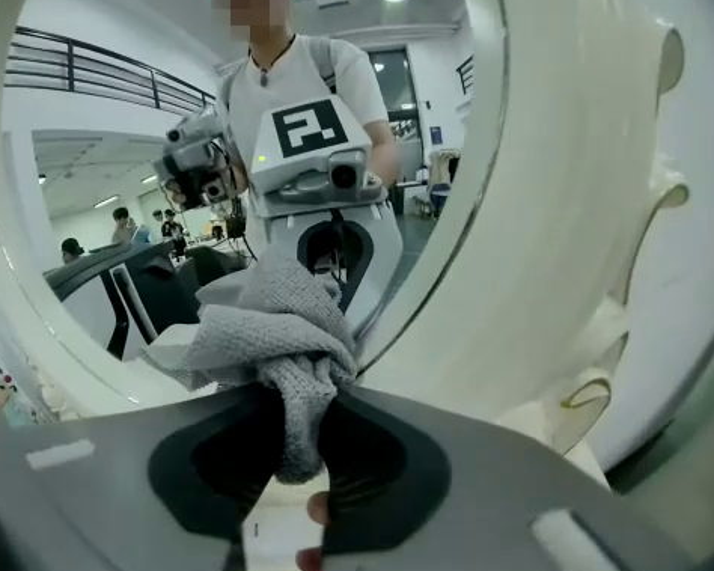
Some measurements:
Of the two, point (329, 318) and point (280, 139), which one is farther back?
point (280, 139)

Is point (323, 338) nearer to the point the photo was taken from than point (418, 190)? Reply YES or NO.
YES

Let me check the distance from point (323, 338) to point (176, 280). Answer in millimetres. Roughly is fine. Digits only.
1102

